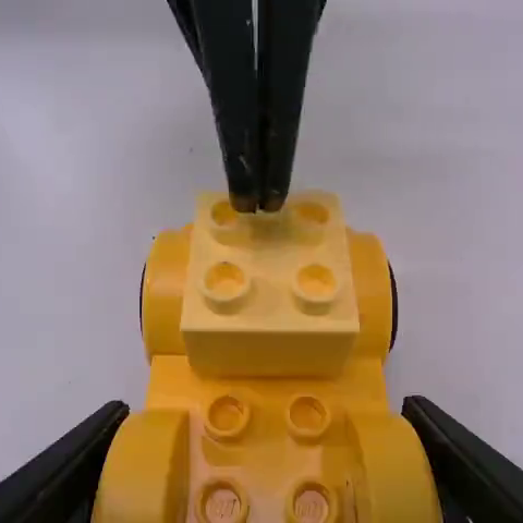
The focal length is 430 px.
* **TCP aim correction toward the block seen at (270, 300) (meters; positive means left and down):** (0.000, -0.032)
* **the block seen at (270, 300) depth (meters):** 0.080
